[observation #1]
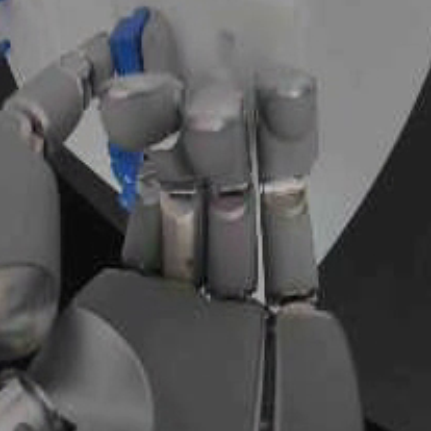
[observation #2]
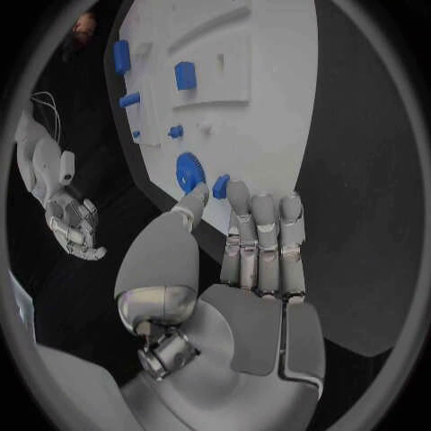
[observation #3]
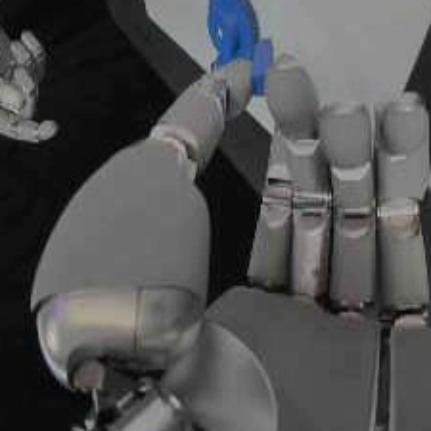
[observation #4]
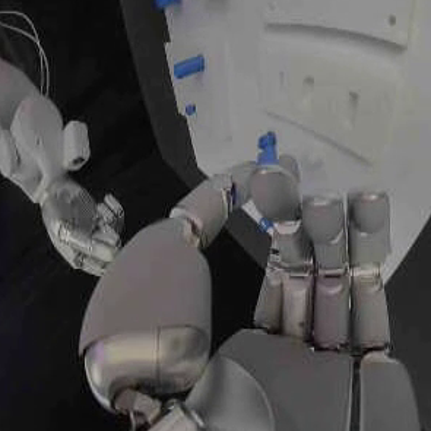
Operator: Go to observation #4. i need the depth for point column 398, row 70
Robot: Around 7.2 cm
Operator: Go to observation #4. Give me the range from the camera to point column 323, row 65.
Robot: Around 10.6 cm
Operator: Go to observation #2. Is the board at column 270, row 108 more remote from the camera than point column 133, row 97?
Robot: No
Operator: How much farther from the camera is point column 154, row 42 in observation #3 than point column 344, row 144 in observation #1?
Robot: 28.9 cm
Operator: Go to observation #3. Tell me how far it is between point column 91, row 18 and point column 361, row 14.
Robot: Around 143.0 cm
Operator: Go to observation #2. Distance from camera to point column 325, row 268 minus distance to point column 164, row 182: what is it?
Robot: Around -16.0 cm
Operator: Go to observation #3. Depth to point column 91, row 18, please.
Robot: Around 110.6 cm
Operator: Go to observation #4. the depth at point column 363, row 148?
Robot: Around 10.9 cm
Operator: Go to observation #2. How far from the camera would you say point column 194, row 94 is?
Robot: Around 10.6 cm
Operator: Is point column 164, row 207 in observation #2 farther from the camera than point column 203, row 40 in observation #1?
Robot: Yes
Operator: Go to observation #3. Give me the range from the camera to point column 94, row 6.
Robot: Around 107.4 cm
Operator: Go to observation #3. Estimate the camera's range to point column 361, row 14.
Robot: Around 10.9 cm
